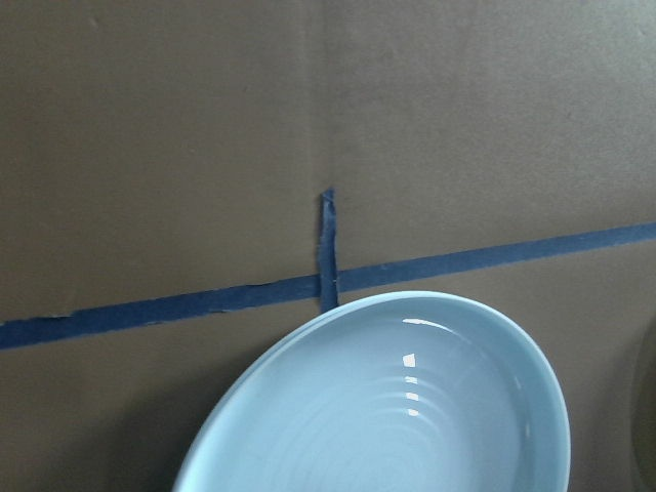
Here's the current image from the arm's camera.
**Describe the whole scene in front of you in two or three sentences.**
I'm looking at a brown surface with a long strip of dark blue tape running across it and a shorter piece crossing it. A glossy, pale blue dish sits in the lower part of the view, with light reflecting off its inside. A dark, curved shape is partly visible at the right edge.

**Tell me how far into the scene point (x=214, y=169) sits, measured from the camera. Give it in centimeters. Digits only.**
17.8

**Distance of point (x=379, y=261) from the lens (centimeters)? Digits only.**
20.5

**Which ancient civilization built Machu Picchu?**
Machu Picchu was built by the Inca in the 15th century.

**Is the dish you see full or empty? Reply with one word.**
Empty

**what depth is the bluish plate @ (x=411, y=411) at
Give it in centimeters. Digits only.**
21.0

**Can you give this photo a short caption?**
Pale blue dish beside blue tape

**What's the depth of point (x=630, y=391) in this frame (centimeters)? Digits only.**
26.9

